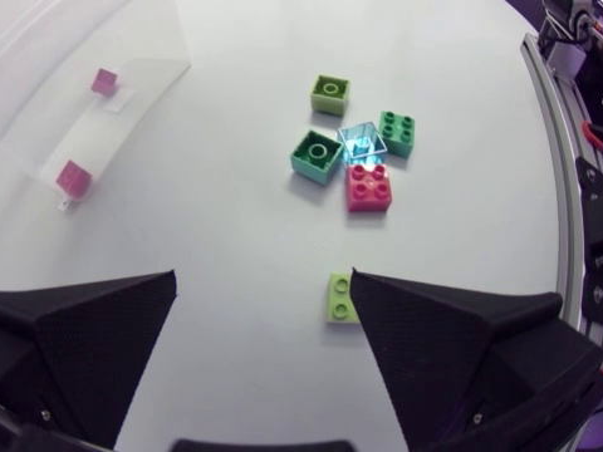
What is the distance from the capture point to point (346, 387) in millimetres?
173

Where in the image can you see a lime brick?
(343, 298)

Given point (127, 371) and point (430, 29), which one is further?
point (430, 29)

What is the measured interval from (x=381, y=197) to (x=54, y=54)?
279mm

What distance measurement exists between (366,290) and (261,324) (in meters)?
0.114

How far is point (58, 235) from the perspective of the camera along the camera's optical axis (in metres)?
0.222

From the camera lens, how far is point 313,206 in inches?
8.75

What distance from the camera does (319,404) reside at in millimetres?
169

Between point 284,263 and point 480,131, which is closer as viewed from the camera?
point 284,263

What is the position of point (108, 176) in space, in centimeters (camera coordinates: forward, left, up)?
(24.5, 20.0, 5.0)

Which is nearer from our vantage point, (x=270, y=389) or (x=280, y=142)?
(x=270, y=389)

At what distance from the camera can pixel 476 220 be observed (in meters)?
0.211

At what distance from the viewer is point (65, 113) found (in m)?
0.169

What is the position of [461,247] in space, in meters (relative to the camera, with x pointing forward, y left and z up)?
(0.204, -0.130, -0.019)

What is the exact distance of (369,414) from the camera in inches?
6.44

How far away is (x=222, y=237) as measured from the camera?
0.708 ft

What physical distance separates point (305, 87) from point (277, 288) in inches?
8.00

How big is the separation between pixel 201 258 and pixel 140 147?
0.485 ft
